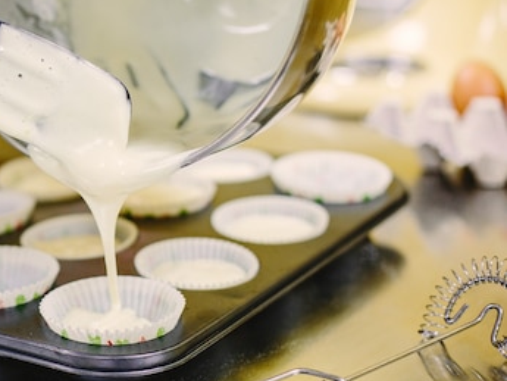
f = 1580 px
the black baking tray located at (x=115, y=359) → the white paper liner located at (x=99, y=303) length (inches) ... 3
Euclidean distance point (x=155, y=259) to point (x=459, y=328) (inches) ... 7
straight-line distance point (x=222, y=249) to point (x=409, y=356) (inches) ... 6
